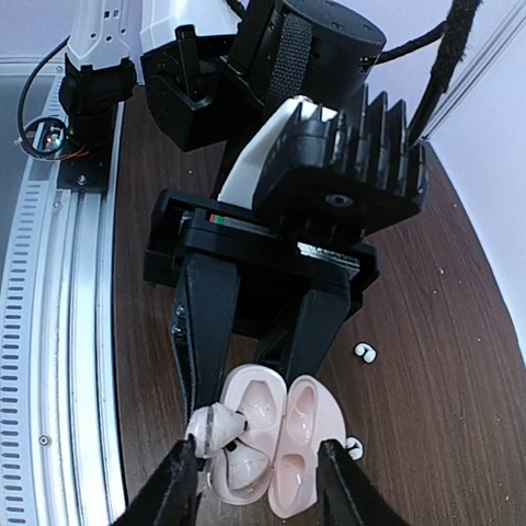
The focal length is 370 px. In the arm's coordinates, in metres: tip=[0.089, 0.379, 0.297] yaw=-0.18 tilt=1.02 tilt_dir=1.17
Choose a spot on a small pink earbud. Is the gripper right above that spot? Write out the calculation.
Small pink earbud: pixel (214, 421)
Where the gripper would land: (242, 461)
Offset right in the image ≈ -0.009 m
Offset up in the image ≈ 0.013 m
Image right, in the arm's axes = (cos(yaw), sin(yaw)) = (cos(-0.18), sin(-0.18)) = (0.984, -0.179)
Image up, in the arm's axes = (-sin(yaw), cos(yaw)) = (0.179, 0.984)
Move = offset right × image right + offset up × image up = -0.009 × (0.984, -0.179) + 0.013 × (0.179, 0.984) = (-0.007, 0.014) m
Target = tip + move = (0.089, 0.379) + (-0.007, 0.014) = (0.082, 0.393) m
Distance to move = √((-0.007)² + 0.014²) = 0.016 m
Lined up (within 0.02 m)? 0.016 < 0.02, so yes
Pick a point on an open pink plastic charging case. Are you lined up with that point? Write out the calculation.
Open pink plastic charging case: pixel (306, 411)
Where the gripper would land: (242, 461)
Offset right in the image ≈ 0.020 m
Offset up in the image ≈ 0.016 m
Image right, in the arm's axes = (cos(yaw), sin(yaw)) = (cos(-0.18), sin(-0.18)) = (0.984, -0.179)
Image up, in the arm's axes = (-sin(yaw), cos(yaw)) = (0.179, 0.984)
Move = offset right × image right + offset up × image up = 0.020 × (0.984, -0.179) + 0.016 × (0.179, 0.984) = (0.023, 0.012) m
Target = tip + move = (0.089, 0.379) + (0.023, 0.012) = (0.112, 0.391) m
Distance to move = √(0.023² + 0.012²) = 0.026 m
Lined up (within 0.02 m)? 0.026 ≥ 0.02, so no
